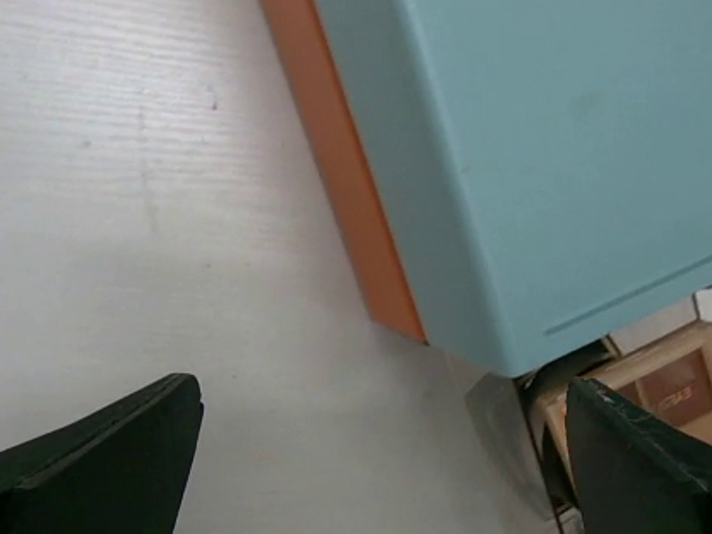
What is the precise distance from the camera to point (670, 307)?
0.766 ft

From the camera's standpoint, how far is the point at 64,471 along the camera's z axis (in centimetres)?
9.3

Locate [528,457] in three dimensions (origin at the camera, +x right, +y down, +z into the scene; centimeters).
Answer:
(6.0, 6.6, 22.6)

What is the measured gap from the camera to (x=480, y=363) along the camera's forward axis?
0.736ft

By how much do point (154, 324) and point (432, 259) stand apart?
0.15 meters

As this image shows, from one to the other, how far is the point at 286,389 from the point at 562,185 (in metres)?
0.18

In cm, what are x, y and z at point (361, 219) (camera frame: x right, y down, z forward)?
(0.3, -2.0, 29.4)

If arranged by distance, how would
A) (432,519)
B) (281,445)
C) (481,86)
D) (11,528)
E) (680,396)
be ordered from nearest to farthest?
(11,528) → (481,86) → (680,396) → (281,445) → (432,519)

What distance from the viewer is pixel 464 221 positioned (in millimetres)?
199

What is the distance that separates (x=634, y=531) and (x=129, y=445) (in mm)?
83

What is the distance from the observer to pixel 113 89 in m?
0.31

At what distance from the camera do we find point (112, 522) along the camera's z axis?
0.11 meters

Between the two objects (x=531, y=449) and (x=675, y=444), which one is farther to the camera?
(x=531, y=449)

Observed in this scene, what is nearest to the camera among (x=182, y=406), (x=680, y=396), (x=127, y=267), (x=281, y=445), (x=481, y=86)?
(x=182, y=406)

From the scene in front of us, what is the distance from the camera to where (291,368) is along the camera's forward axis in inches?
13.22

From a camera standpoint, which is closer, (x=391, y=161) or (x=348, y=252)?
(x=391, y=161)

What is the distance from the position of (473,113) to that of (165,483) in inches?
5.17

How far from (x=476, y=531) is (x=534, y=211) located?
0.23 metres

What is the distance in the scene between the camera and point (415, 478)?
0.36 metres

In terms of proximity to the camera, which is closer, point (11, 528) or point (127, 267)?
point (11, 528)

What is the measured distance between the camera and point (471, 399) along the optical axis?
10.42 inches

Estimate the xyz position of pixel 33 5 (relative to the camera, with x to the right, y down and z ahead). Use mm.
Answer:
(-135, -109, 298)

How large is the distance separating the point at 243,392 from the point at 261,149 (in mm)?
117
